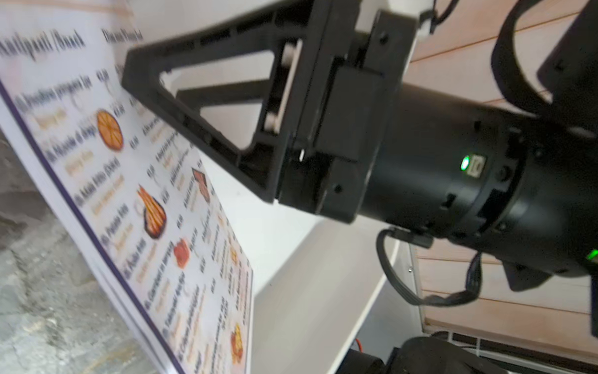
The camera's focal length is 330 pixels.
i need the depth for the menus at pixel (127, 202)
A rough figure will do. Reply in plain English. It's about 106 mm away.
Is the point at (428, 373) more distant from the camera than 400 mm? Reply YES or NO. NO
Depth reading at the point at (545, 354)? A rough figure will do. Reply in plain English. 527 mm.
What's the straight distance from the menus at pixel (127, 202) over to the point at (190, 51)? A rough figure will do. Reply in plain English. Straight line: 57 mm.
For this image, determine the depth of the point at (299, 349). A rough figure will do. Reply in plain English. 225 mm or so.
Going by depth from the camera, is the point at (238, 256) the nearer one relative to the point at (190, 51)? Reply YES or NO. NO
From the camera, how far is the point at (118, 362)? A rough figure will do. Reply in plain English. Close to 165 mm.
